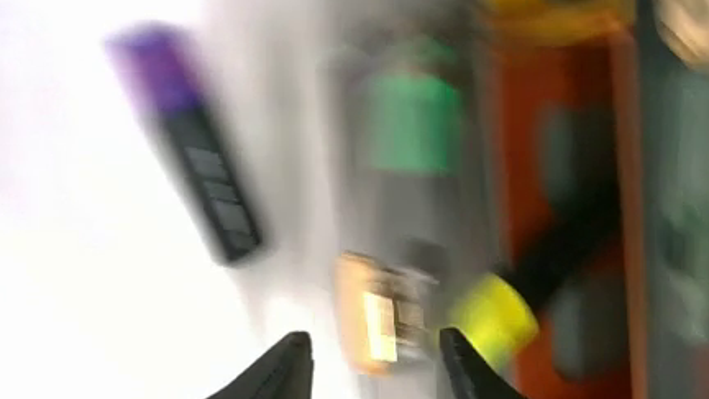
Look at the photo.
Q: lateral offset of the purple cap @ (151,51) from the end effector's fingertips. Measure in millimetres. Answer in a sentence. The side offset from the fingertips to the purple cap @ (151,51) works out to 95 mm left.
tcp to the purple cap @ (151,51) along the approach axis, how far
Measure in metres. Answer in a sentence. Along the gripper's pointing direction, the purple cap @ (151,51) lies ahead of the fingertips by 0.157 m.
